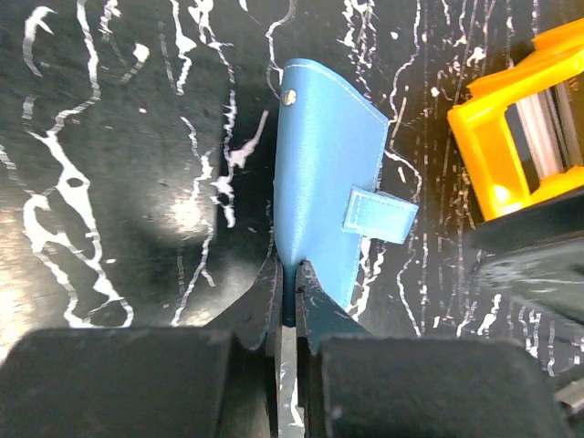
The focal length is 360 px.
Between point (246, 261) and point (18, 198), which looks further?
point (246, 261)

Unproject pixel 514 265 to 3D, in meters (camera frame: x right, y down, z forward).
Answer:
(0.094, 0.019, 0.150)

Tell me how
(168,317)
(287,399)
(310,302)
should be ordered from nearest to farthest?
(310,302) < (168,317) < (287,399)

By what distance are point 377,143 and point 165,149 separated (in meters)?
0.11

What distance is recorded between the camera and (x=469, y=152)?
225 millimetres

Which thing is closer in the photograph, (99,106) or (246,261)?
(99,106)

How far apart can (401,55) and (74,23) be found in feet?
0.60

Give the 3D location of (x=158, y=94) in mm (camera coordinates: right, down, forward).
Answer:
(-63, -60, 166)

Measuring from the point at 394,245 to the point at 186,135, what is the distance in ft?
0.49

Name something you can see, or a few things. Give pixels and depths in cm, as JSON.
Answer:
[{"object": "card holder", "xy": [319, 174], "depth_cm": 14.6}]

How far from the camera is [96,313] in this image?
0.527 ft

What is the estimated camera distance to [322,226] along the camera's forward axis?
156 millimetres

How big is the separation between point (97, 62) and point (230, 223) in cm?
9.4

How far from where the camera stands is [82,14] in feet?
0.49

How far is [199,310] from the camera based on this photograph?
0.598 feet

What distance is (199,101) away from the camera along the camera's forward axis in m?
0.17

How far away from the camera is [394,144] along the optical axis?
9.18 inches

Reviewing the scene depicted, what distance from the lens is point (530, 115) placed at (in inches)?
10.81
